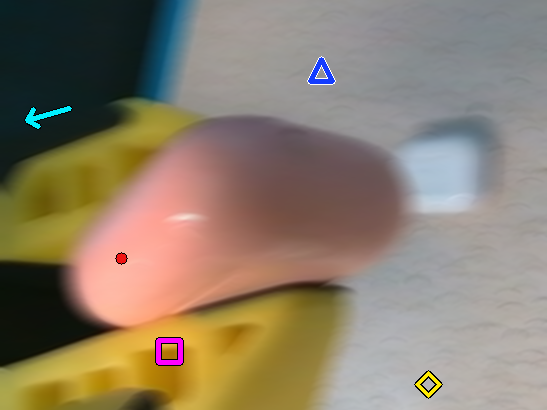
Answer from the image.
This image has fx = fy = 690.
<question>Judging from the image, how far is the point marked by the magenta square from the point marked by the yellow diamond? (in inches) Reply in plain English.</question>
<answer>Roughly 11.2 in in a straight line.</answer>
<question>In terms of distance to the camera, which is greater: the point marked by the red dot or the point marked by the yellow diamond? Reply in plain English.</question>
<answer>That would be the point marked by the yellow diamond.</answer>
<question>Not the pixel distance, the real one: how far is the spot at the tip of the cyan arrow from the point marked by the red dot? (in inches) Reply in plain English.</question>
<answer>I'd say 25.4 in.</answer>
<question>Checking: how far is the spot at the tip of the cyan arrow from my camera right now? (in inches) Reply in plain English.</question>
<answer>Maybe 28.0 in.</answer>
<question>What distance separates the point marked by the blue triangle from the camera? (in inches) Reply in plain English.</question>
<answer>I'd say 19.5 in.</answer>
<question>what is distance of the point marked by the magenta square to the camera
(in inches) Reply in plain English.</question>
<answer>Around 5.0 in.</answer>
